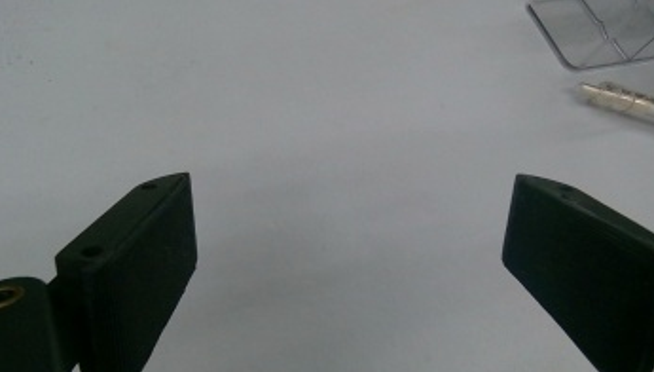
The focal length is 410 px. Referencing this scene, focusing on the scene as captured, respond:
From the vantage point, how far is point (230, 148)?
19.6 cm

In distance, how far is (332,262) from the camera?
178mm

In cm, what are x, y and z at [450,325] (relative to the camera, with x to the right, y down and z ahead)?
(5.2, 5.9, 17.2)

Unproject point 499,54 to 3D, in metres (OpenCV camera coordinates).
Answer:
(0.102, -0.078, 0.245)

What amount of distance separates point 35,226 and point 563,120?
0.871ft

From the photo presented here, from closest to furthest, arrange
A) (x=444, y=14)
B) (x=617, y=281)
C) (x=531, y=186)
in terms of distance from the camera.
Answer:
(x=617, y=281), (x=531, y=186), (x=444, y=14)

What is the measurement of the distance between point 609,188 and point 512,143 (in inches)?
2.12

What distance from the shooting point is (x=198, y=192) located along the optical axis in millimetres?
184

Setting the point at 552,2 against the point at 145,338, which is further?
the point at 552,2

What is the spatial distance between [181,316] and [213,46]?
0.140 m

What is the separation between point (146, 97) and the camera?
20.3 centimetres

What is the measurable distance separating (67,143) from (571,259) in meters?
0.201

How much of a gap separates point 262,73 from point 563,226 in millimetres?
170

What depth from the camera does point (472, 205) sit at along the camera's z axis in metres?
0.198

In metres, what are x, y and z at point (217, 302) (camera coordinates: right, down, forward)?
(-0.044, 0.047, 0.165)

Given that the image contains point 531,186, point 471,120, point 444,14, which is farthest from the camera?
point 444,14

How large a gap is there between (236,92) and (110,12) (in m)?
0.086

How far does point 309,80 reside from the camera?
22.0 cm

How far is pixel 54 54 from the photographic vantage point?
20.7 cm

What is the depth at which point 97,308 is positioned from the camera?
65 mm

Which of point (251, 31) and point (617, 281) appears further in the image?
point (251, 31)

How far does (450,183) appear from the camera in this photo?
202 millimetres
